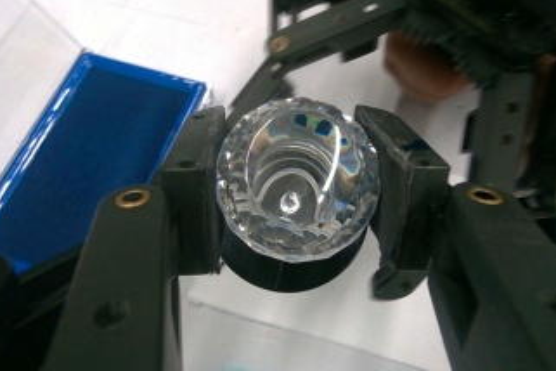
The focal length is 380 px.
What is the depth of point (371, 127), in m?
0.102
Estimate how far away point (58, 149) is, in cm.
20.7
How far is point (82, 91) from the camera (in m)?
0.223
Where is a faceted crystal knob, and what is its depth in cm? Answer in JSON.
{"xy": [297, 167], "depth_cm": 10.1}
